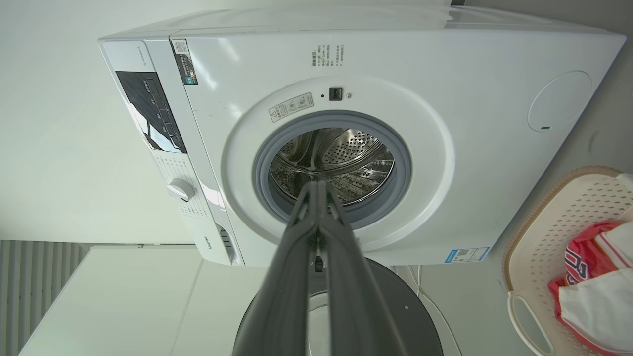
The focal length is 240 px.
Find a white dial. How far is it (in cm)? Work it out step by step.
Location: (181, 189)
Endpoints: (169, 183), (193, 195)
Size in the image = sqrt((193 - 169)**2 + (195 - 183)**2) = 27 px
True size ~ 5.5 cm
Distance from the camera = focal length * true size / size in the image = 240 * 5.5 / 27 = 48.9 cm
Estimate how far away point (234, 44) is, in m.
0.349
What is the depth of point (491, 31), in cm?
33.8
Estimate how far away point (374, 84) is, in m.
0.397
